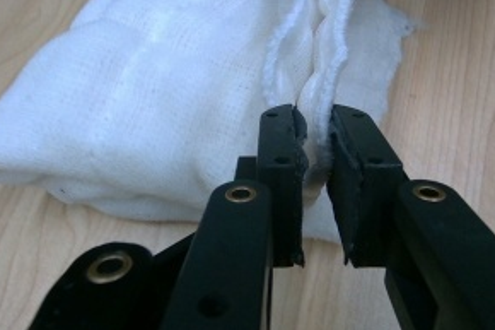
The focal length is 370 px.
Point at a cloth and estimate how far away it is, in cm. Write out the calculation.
Pixel: (232, 29)
Edge pixels: (32, 57), (387, 95)
Size in the image = √((387 - 32)² + (95 - 57)²) = 357 px
True size ≈ 13.2 cm
Distance = focal length × true size / size in the image = 370 × 13.2 / 357 = 13.7 cm
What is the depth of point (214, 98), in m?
0.11
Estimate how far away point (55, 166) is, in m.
0.11
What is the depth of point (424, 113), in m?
0.16
